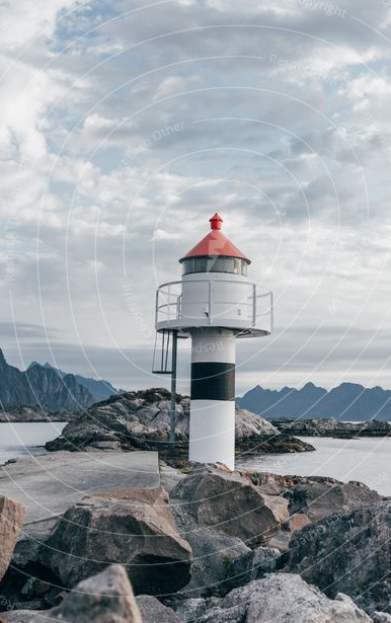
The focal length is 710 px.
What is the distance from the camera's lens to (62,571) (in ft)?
28.1

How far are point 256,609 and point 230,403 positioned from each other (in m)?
13.3

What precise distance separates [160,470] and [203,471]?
450 centimetres

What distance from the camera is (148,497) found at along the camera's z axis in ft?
32.2

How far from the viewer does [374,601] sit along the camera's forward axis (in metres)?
7.28

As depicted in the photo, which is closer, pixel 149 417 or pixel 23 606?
pixel 23 606

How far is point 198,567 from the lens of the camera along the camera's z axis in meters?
9.19

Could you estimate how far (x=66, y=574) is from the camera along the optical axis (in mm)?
8525

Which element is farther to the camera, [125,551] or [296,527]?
[296,527]

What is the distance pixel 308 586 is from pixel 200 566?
258cm

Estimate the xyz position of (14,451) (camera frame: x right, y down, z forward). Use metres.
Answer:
(-10.69, 8.28, 42.86)

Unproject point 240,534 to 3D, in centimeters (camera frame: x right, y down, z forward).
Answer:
(66, 323, 1044)

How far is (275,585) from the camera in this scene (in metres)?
6.88

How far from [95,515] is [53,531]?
2.99ft

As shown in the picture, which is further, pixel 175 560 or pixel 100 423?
pixel 100 423

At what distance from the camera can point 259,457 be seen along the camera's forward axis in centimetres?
4603

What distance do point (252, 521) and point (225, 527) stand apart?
41 cm

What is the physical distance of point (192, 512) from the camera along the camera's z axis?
10.4 metres

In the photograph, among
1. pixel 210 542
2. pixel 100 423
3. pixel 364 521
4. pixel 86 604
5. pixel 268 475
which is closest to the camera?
pixel 86 604

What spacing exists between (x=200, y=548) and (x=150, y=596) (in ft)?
4.85

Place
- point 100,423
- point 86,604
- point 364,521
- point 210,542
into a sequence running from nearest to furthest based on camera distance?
point 86,604 → point 364,521 → point 210,542 → point 100,423

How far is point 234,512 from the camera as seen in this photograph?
10.6 meters

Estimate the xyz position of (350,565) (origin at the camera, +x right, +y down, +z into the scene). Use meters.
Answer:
(1.68, 2.74, 7.76)
